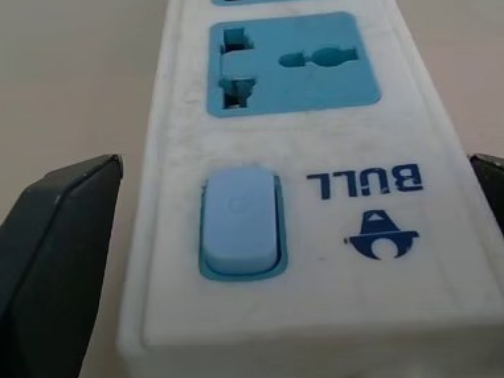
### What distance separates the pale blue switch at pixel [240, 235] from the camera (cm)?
7.3 centimeters

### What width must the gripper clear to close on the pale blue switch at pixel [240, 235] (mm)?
11 millimeters

